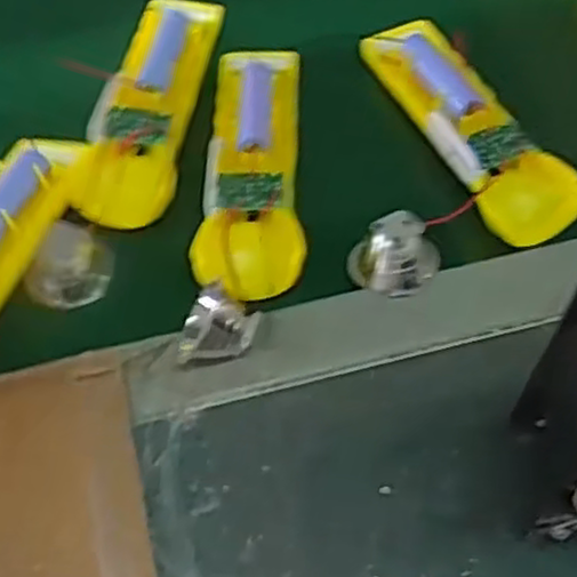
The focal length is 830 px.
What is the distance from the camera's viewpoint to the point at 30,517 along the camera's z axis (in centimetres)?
35.2

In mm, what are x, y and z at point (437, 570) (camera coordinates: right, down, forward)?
(62, 117, 339)

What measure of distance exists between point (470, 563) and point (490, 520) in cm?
2.1

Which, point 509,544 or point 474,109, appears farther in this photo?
point 474,109

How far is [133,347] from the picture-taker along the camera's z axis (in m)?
0.394

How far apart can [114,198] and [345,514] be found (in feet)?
0.640

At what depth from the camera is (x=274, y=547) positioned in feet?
1.137

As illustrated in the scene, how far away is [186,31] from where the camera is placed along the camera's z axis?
1.552 ft

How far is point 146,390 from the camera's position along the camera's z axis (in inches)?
14.93

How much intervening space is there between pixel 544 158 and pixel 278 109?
138 millimetres

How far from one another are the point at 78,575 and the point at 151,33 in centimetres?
28.8

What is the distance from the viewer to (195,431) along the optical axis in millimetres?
372

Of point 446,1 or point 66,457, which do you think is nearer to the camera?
point 66,457

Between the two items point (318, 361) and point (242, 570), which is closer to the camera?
point (242, 570)

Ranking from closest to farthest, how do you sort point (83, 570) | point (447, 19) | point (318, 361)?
point (83, 570), point (318, 361), point (447, 19)

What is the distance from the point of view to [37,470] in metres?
0.362

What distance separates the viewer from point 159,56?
0.456 metres

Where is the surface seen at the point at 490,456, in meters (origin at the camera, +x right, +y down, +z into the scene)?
(0.087, 0.073, 0.354)

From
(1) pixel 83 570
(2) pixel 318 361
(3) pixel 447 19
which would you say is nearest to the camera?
(1) pixel 83 570

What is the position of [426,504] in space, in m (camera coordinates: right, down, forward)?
(0.059, 0.092, 0.351)

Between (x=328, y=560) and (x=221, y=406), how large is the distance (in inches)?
3.32

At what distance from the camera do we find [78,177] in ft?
1.398

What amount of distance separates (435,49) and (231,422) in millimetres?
225
